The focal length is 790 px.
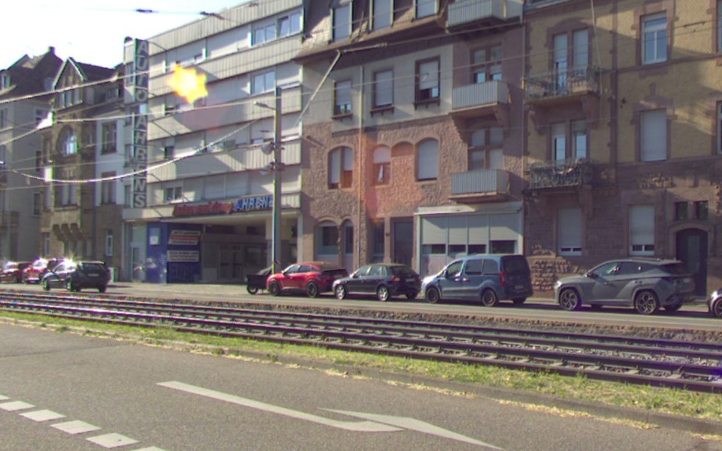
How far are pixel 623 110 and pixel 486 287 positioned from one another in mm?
8409

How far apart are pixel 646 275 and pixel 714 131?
6626mm

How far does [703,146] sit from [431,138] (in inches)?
509

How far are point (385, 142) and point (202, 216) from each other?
16.1 meters

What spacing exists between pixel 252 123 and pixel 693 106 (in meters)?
26.6

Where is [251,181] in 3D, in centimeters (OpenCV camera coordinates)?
(-603, -243, 4592)

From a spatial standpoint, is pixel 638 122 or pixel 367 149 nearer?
pixel 638 122

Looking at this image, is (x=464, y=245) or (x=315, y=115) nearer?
(x=464, y=245)

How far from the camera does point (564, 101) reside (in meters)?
29.4

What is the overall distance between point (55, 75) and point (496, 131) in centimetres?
5690

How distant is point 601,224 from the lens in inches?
1132

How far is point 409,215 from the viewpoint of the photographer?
36313 mm

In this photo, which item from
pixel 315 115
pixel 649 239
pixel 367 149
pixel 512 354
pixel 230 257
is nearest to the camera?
pixel 512 354

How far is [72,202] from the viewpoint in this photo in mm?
61367

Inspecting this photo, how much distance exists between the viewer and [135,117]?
53.5 m

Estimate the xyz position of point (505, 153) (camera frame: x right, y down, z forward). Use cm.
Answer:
(605, -291, 3226)

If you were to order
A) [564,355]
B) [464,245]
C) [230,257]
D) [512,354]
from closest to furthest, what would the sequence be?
1. [564,355]
2. [512,354]
3. [464,245]
4. [230,257]

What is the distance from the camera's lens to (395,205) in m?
37.0

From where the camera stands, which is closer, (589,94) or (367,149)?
(589,94)

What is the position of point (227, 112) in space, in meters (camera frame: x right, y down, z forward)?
(-7.66, -6.40, 47.64)

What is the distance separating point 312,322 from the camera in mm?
19020

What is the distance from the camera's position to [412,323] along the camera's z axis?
18.6m

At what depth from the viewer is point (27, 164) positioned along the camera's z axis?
73168 millimetres
